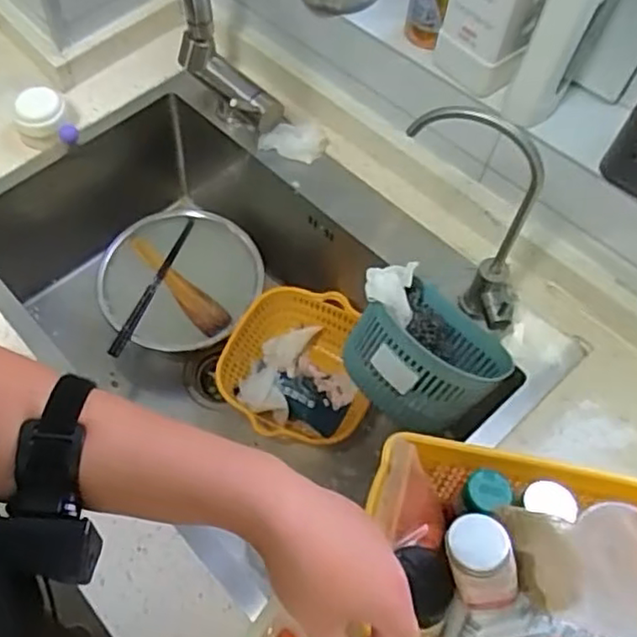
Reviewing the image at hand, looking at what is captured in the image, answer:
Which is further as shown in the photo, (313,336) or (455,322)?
(313,336)

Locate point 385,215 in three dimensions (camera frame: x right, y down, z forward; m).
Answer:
(0.077, -0.129, 0.825)

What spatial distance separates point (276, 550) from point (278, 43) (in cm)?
69.9

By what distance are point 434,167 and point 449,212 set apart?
56 millimetres

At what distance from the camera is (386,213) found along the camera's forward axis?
82.6 cm

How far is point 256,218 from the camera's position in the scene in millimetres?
992

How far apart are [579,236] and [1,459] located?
608 mm

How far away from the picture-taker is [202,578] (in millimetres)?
580

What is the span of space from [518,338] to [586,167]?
0.624 ft

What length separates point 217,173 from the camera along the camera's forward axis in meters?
1.003

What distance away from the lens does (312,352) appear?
3.059ft

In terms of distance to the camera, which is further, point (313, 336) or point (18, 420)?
point (313, 336)

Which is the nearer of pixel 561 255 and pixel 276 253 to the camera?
pixel 561 255

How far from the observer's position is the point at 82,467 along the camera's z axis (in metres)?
0.358

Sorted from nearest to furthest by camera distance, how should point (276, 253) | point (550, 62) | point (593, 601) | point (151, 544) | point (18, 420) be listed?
point (18, 420)
point (593, 601)
point (151, 544)
point (550, 62)
point (276, 253)

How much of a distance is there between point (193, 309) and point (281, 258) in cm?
18.1

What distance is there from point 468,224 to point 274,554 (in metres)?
0.523

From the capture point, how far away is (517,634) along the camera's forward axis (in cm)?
51.9

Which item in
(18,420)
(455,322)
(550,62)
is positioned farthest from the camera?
(455,322)

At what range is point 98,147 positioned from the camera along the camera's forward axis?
979mm

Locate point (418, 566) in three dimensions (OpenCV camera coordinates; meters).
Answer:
(0.072, 0.189, 0.514)

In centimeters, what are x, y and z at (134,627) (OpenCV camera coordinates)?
(-16.3, 26.9, 55.3)

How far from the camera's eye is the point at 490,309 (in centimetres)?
69.3
